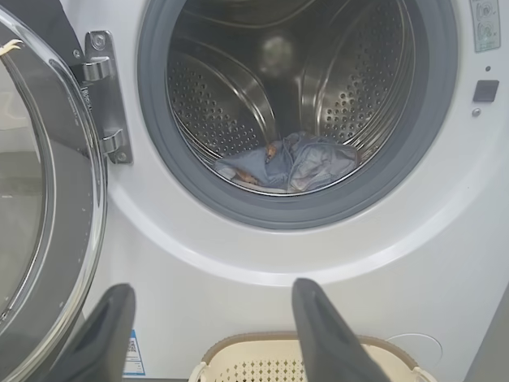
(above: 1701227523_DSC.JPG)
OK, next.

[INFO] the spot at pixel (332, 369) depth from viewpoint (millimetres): 71
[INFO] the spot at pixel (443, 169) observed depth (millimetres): 457
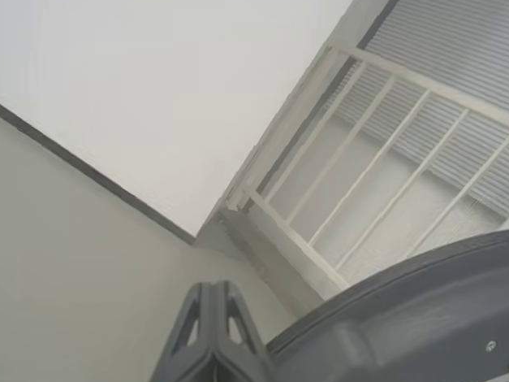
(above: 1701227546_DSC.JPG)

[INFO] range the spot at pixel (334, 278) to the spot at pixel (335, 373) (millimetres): 1249
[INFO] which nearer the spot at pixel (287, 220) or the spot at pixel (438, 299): spot at pixel (438, 299)
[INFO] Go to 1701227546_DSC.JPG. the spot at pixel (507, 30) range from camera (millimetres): 1296
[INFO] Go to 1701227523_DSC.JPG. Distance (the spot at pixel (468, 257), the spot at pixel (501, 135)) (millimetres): 148
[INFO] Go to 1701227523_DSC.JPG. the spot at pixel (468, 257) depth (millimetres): 486
